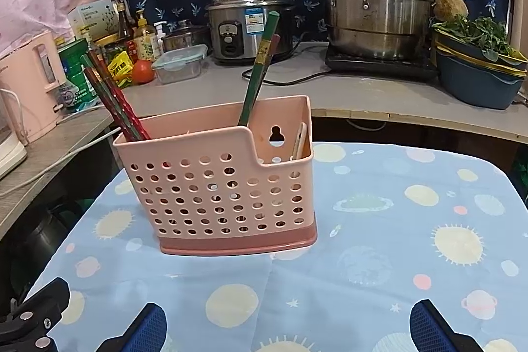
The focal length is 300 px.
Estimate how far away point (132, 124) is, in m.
0.27
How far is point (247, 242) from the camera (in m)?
0.32
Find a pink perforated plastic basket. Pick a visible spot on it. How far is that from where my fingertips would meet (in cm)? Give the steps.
Where the fingertips would meet: at (291, 305), depth ≈ 12.9 cm
Pink perforated plastic basket: at (217, 188), depth ≈ 27.4 cm
Ahead = object depth - fingertip depth = 27.4 - 12.9 = 14.5 cm
Right of the fingertips ≈ -6.7 cm
Down from the fingertips ≈ -6.8 cm
Total distance = sqrt(ahead^2 + right^2 + down^2) = sqrt(14.5^2 + (-6.7)^2 + (-6.8)^2) = 17.4 cm
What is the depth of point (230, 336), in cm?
25.7
